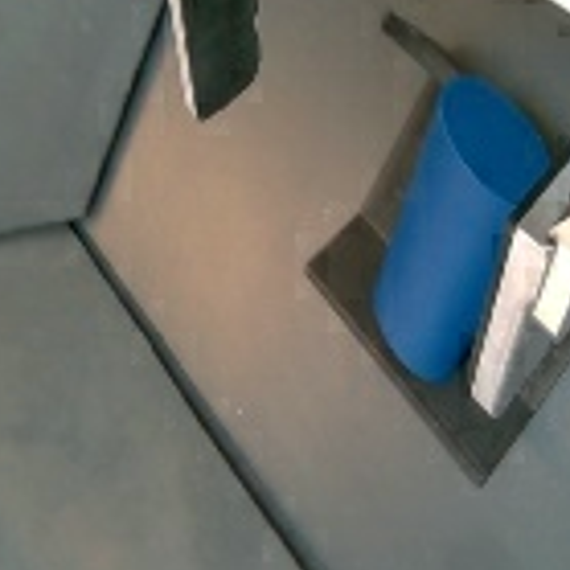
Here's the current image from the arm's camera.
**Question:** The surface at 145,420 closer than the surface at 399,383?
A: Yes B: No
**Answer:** B

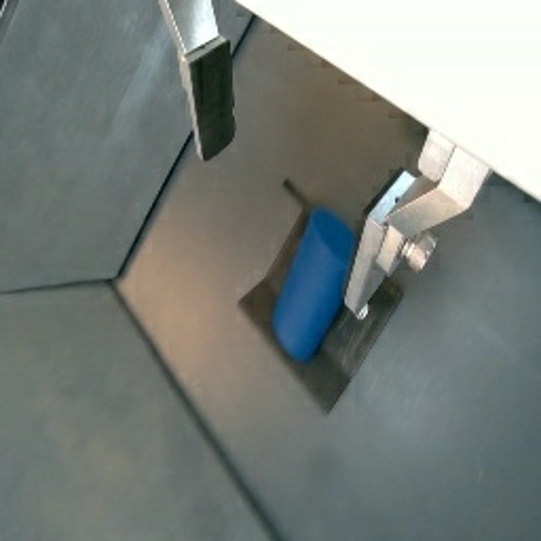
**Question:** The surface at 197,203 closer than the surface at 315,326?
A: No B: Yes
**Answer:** A

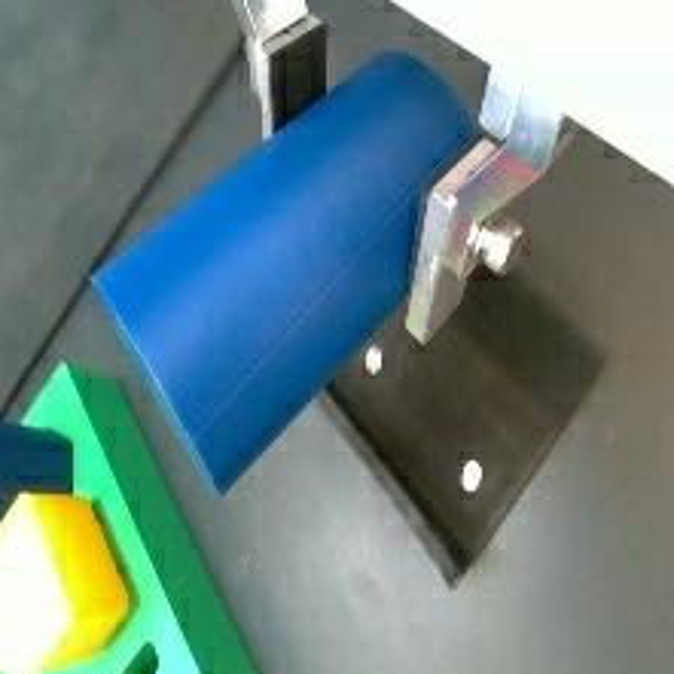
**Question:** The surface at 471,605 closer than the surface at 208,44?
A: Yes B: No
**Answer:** A

